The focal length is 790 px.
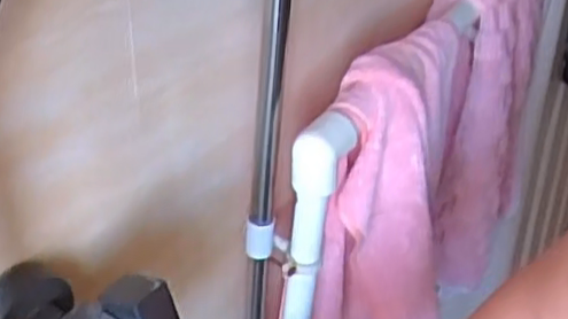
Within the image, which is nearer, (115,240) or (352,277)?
(115,240)

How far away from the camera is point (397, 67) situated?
0.652m

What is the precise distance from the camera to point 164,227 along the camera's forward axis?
573mm

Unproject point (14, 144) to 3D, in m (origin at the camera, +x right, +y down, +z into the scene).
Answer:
(-0.144, -0.008, 0.421)

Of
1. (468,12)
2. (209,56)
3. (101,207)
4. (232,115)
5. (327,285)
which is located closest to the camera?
(101,207)

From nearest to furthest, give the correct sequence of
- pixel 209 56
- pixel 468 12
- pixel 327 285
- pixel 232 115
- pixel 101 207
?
pixel 101 207 → pixel 209 56 → pixel 232 115 → pixel 327 285 → pixel 468 12

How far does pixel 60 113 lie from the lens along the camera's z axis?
43.9 centimetres

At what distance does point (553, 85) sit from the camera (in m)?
0.997

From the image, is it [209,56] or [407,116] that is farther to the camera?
[407,116]

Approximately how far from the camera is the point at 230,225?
0.658 m

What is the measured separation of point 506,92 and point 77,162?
0.498m

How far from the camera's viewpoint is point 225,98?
59.7cm

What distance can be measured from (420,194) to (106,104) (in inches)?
12.35

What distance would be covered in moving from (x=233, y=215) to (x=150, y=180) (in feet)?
0.439

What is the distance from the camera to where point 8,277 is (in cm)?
43.7

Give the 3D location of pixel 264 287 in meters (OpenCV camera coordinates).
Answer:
(-0.018, 0.117, 0.722)

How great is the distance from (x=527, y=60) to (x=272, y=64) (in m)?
0.380

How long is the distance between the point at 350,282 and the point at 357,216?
0.117 metres

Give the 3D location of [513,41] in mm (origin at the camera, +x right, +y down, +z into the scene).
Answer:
(234, -120, 801)

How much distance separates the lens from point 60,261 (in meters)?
0.481

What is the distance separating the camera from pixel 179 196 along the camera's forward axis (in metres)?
0.582

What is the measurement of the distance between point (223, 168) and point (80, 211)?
6.57 inches

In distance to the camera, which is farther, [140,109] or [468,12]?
[468,12]
